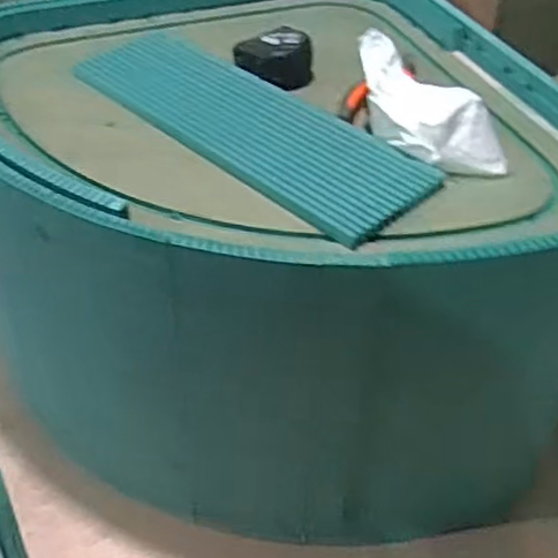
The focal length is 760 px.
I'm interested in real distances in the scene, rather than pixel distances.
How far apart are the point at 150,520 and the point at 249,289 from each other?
38.4 cm

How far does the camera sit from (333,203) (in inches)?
24.72

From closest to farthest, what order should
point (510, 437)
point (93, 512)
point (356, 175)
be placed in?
1. point (356, 175)
2. point (510, 437)
3. point (93, 512)

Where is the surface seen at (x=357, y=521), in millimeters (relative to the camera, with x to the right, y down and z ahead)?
(79, 243, 779)

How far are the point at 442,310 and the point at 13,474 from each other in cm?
54.2

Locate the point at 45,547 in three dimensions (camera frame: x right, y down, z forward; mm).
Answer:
(-242, 276, 808)

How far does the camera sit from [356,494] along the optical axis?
29.77 inches

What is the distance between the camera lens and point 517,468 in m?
0.806

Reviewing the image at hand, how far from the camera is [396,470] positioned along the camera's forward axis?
2.409 ft

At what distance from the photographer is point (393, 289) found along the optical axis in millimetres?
574

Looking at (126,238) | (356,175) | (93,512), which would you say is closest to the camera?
(126,238)

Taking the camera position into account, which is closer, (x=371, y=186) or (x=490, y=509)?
(x=371, y=186)

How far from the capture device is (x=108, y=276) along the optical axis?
0.625m

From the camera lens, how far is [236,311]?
601mm

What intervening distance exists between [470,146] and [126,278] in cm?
32.1

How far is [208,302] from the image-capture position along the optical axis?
59.6 centimetres

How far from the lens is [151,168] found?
676mm

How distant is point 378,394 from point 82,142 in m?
0.357

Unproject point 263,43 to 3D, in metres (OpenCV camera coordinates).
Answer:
(-0.016, -0.247, 0.779)

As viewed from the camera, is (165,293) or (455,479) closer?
(165,293)

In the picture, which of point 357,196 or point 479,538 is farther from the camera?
point 479,538

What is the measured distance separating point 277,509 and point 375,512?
9.9 cm

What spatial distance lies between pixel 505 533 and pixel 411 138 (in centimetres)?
44.8
